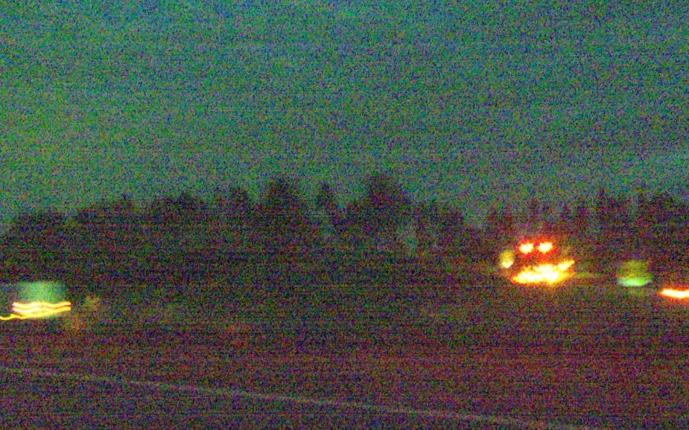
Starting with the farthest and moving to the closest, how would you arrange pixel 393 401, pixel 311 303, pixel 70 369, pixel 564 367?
pixel 311 303 → pixel 70 369 → pixel 393 401 → pixel 564 367

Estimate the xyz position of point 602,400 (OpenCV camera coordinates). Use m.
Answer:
(3.20, 2.25, 9.23)

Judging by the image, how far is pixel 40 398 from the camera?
11222 millimetres

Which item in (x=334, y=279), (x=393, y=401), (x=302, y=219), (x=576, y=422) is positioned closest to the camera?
(x=576, y=422)

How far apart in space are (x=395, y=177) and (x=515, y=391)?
134 feet

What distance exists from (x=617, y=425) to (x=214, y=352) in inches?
312

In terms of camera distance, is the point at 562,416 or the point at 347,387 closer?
the point at 562,416

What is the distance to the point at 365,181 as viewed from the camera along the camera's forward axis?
5201cm

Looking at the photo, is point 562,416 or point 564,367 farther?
point 564,367

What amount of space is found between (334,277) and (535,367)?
37.4 metres

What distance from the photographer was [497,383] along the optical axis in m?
10.2

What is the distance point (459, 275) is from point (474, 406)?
3171cm

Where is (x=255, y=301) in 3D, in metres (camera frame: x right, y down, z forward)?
(-5.67, 5.32, 46.36)

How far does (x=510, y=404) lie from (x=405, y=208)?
1613 inches

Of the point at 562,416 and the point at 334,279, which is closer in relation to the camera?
the point at 562,416

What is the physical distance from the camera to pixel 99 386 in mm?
12743

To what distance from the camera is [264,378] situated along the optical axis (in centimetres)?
1292

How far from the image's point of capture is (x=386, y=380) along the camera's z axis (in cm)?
1125

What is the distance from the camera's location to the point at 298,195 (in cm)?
5698

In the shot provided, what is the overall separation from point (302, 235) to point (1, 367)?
38.9m

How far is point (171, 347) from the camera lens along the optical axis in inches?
585

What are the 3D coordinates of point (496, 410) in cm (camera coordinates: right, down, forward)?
(194, 243, 941)

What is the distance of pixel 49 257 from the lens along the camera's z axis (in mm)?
76818
